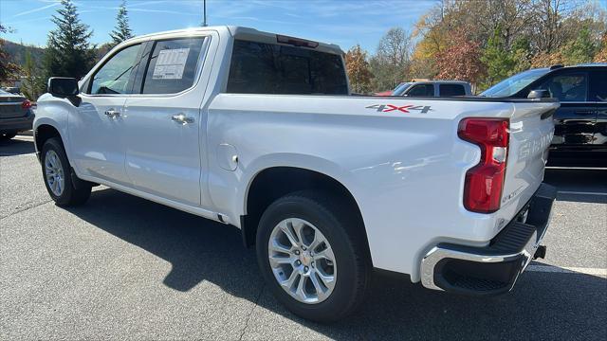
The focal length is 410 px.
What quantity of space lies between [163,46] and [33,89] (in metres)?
38.6

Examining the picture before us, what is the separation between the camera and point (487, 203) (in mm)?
2021

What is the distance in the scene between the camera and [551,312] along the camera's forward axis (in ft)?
9.48

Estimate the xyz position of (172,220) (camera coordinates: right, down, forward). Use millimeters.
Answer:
(-1508, 572, 4730)

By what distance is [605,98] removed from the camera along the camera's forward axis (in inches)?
242

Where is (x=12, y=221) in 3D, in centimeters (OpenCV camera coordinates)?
(-328, 57, 465)

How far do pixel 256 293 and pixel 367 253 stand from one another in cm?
109

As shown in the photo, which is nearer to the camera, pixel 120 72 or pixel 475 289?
pixel 475 289

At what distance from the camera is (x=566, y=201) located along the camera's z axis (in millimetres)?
5574

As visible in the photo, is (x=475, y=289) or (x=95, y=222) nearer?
(x=475, y=289)

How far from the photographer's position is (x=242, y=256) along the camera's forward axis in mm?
3791

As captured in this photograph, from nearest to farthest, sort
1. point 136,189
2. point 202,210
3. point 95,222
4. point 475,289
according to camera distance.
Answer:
1. point 475,289
2. point 202,210
3. point 136,189
4. point 95,222

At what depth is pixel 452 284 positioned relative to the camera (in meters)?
2.14

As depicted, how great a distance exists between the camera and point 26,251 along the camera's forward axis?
12.6ft

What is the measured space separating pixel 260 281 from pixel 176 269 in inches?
29.9

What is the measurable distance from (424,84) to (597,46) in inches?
1097

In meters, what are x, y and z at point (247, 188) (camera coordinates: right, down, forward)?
(-0.39, 0.13, 2.87)

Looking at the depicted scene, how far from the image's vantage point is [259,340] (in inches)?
102

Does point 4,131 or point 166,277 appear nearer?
point 166,277

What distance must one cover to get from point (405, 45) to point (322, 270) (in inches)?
2368

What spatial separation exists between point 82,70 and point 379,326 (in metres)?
40.2

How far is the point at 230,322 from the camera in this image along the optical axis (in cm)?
277

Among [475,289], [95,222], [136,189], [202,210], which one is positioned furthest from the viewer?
[95,222]
